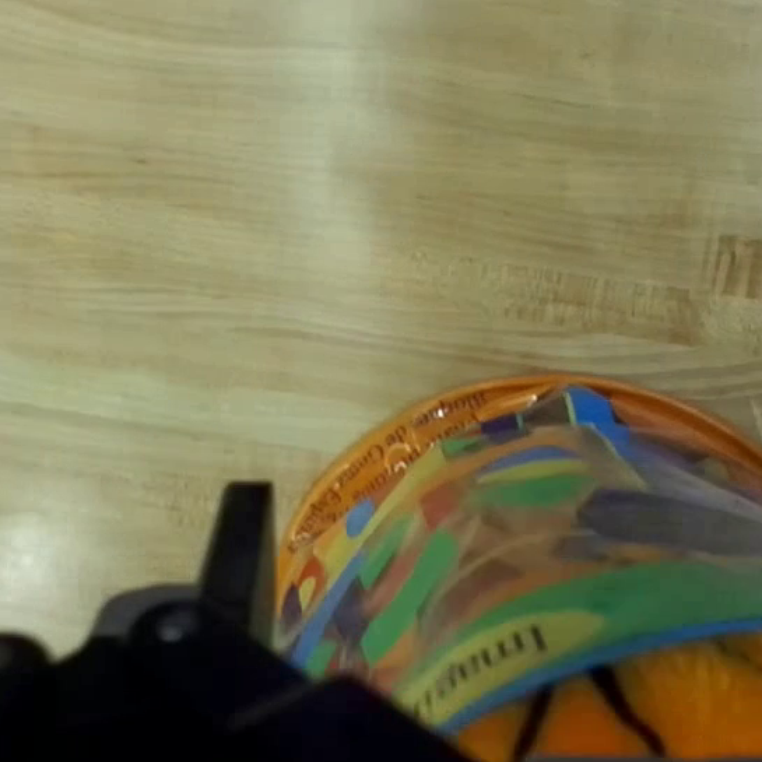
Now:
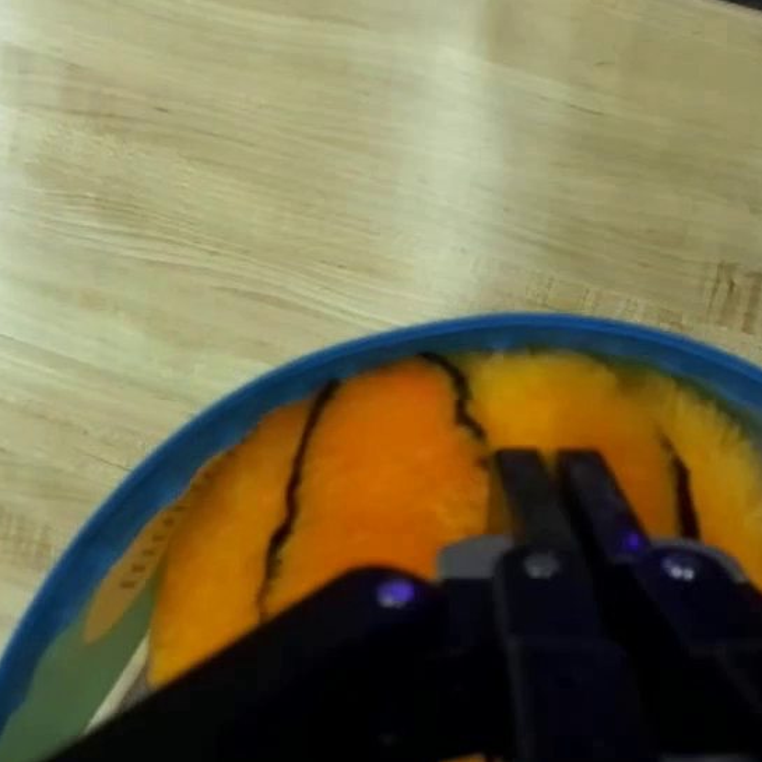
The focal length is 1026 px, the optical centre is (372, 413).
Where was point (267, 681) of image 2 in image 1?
on the gripper
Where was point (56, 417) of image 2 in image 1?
[95, 473]
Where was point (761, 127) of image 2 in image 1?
[750, 99]
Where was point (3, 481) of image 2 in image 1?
[55, 539]
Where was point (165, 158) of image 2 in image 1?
[154, 210]
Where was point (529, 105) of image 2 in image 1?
[517, 107]
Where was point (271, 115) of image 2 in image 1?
[256, 151]
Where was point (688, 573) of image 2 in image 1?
on the gripper
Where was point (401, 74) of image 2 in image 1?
[383, 92]
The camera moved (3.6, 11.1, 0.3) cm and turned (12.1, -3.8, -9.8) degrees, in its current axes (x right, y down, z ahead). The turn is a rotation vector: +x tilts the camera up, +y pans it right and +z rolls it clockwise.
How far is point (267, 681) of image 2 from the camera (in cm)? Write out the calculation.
Same point in image 1: it moves with the camera, so can't triangulate
Depth ≈ 10.2 cm
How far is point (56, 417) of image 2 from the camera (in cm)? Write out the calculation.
Same point in image 1: (95, 473)
Lens distortion: small
Without the rotation = (95, 473) rotated by (-12.1, 3.8, 9.8) degrees = (135, 649)
Disparity in y = 649 − 417 = 232 px
Pixels from centre = 649 − 413 = 236 px
Depth = (focal length × move down − pixels from centre × move ahead) / disparity = (1026 × 11.1 − 236 × 0.3) / 232 = (11388.6 − 70.8) / 232 = 11317.8 / 232 = 48.8 cm
